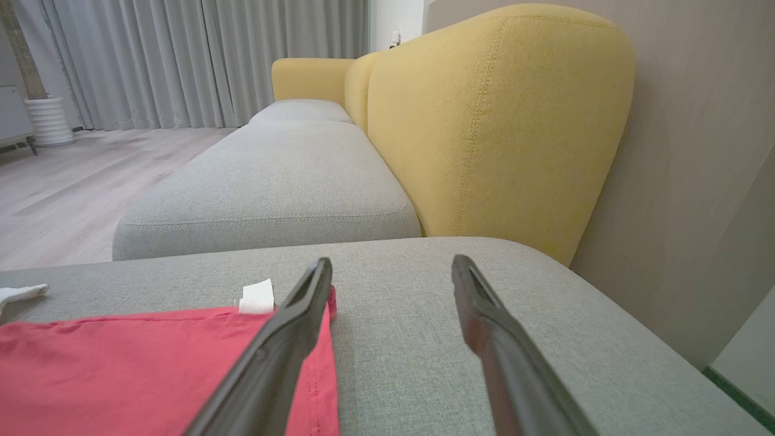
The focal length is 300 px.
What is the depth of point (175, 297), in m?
0.259
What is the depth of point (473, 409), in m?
0.187
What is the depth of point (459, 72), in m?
0.476
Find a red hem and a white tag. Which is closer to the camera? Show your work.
Red hem: pixel (151, 364), depth ≈ 19.2 cm
White tag: pixel (257, 297), depth ≈ 25.8 cm
Compare the depths: 19.2 < 25.8
Answer: red hem
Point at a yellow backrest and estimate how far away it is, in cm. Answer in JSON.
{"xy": [496, 122], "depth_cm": 44.8}
